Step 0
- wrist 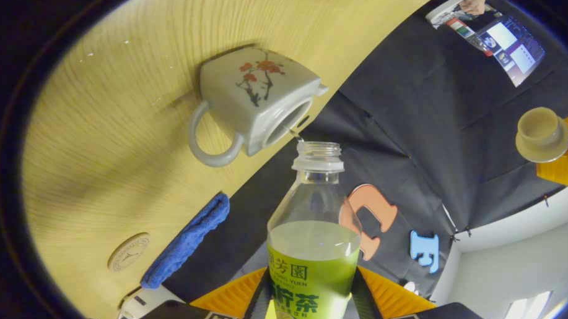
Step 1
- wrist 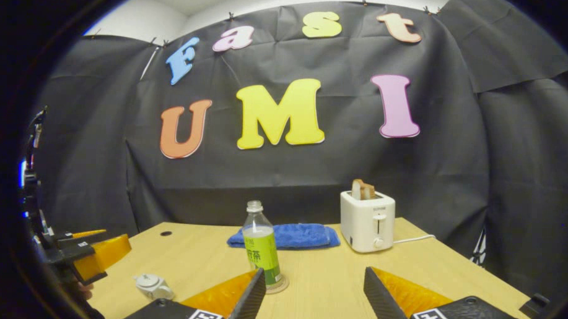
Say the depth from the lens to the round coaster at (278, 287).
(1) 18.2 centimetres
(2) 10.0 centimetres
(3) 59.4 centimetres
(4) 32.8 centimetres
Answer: 4
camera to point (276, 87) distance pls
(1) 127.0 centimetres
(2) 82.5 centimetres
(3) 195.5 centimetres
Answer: 2
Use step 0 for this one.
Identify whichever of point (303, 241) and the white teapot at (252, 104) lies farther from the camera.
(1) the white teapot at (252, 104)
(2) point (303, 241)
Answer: 1
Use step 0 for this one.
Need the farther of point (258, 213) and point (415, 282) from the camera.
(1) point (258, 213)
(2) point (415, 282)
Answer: 2
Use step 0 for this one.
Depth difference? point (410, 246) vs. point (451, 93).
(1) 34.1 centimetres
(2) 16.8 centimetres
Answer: 2
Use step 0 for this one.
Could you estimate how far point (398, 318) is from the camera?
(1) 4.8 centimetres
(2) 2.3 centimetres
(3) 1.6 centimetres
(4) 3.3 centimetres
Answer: 1
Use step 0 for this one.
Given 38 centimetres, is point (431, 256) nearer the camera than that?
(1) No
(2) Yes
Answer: 1
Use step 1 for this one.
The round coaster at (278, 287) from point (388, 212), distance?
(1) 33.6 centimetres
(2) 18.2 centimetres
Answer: 1
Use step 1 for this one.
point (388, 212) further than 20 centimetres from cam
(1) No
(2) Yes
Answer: 2
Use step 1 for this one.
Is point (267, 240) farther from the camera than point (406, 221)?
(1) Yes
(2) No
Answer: 2
